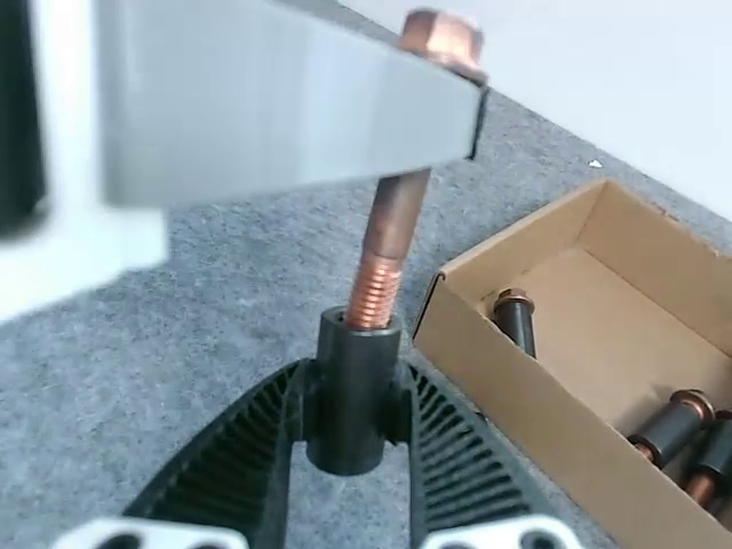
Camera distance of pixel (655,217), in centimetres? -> 29.3 cm.
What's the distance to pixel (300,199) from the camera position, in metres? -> 0.321 m.
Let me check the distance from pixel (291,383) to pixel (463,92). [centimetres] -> 6.9 cm.
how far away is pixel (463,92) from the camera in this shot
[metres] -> 0.089 m.
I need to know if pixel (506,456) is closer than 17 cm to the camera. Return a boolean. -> True
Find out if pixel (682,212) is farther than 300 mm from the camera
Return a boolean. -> True
